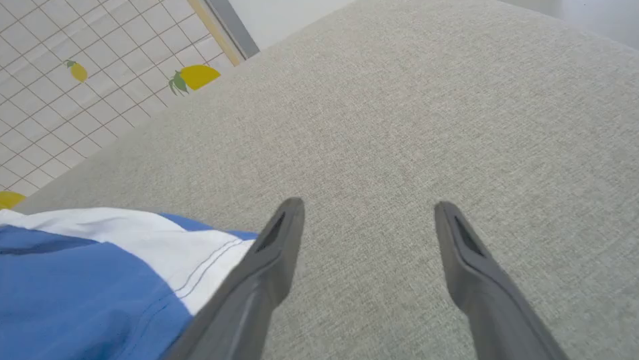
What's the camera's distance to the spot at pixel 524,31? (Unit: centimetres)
22.4
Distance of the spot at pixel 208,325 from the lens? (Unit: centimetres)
6.8
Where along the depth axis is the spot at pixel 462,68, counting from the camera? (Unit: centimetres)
21.9
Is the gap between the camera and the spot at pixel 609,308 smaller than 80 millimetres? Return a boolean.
False
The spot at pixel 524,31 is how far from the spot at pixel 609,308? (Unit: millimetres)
201
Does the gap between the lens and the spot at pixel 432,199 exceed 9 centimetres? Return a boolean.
True
